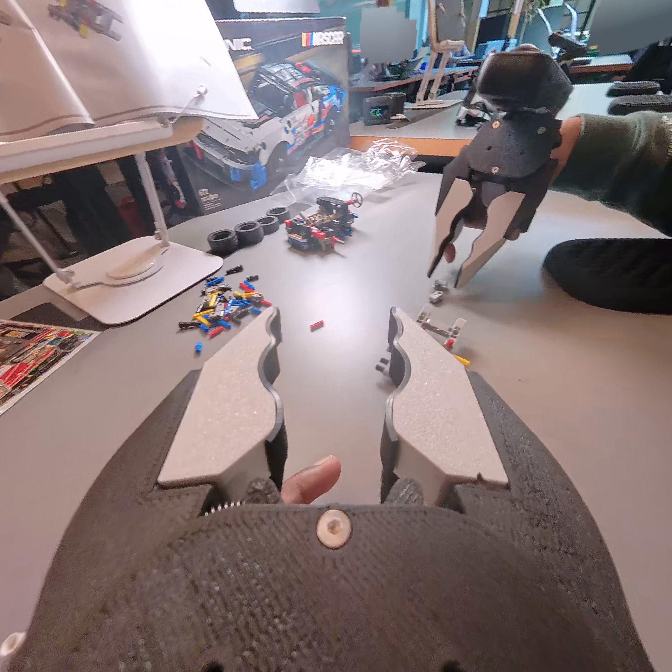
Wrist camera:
Between the surface at (247, 618) and the surface at (538, 76), what's closest to the camera?

surface at (247, 618)

Please compute the straight-line distance between the surface at (455, 454) and the surface at (607, 272). I need it in centimeters. Leave out the unit.

35

I'd like the distance from the camera to the surface at (481, 155). I need it in centimeters. Leave out the unit.

28

Depth comparison between the surface at (252, 24) and the surface at (130, 450): which is farther?

surface at (252, 24)

Which has the larger depth value, the surface at (455, 454) or the surface at (607, 272)?

surface at (607, 272)

Estimate how far the surface at (252, 24) lies from the surface at (481, 155) in the physical scene. I need it in centimeters. Leave out the unit.

47

Quick check: how far is the surface at (247, 618) from the surface at (538, 76)? I need it in centimeters. Leave out the unit.

30

